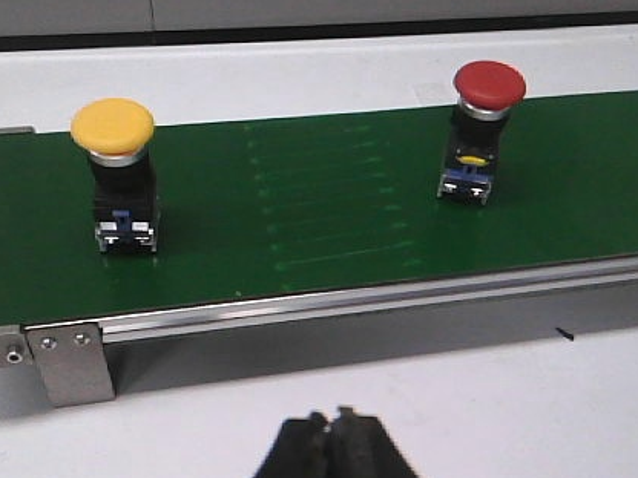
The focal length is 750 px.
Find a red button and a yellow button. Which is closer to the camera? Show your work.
Red button: at (493, 86), depth ≈ 38.3 cm
Yellow button: at (111, 127), depth ≈ 34.5 cm
Compare the depths: 34.5 < 38.3
Closer to the camera: yellow button
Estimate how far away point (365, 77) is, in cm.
64.1
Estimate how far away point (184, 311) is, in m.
0.381
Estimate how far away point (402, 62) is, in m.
0.660
